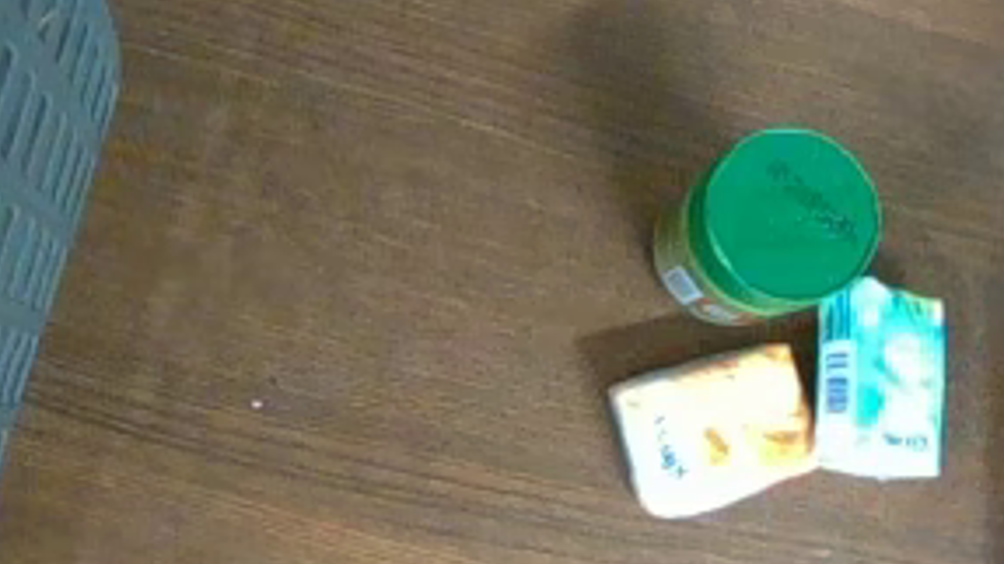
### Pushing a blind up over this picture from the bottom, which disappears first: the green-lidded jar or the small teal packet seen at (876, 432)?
the small teal packet

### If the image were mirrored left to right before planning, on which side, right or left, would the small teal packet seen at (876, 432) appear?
left

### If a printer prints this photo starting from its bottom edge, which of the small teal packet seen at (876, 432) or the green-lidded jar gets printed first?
the small teal packet

